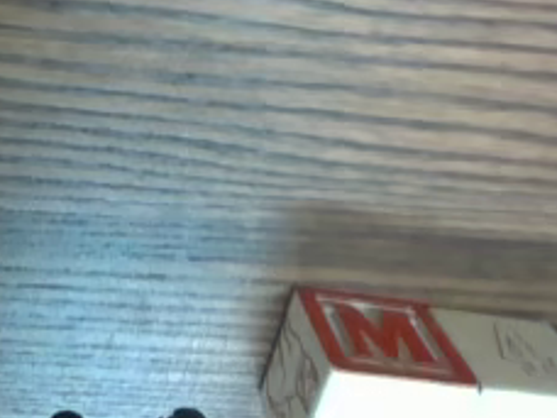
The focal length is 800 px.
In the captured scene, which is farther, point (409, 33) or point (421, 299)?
point (421, 299)

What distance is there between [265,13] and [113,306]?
70 millimetres

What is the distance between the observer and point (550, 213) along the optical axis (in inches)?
7.25

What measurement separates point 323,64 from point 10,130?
2.42 inches

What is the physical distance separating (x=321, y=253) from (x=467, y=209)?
3.2cm

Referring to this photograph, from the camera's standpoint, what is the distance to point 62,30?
0.140 meters

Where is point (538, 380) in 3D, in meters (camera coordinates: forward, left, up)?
(0.172, -0.050, -0.034)

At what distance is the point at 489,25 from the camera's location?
0.527 feet

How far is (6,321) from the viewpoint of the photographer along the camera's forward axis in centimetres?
16.5

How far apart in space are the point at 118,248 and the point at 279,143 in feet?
0.130

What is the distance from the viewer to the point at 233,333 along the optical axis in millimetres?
180

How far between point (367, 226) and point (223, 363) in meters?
0.045

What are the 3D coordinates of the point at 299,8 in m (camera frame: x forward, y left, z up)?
(0.150, -0.003, 0.037)

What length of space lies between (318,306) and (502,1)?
7.0 cm

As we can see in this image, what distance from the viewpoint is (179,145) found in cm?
15.6

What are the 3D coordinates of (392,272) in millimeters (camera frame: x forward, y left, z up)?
(182, -23, -14)

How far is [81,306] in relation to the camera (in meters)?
0.168

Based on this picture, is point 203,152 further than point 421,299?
No

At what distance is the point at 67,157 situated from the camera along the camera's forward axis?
0.152m

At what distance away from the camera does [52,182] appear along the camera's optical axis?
15.3 cm
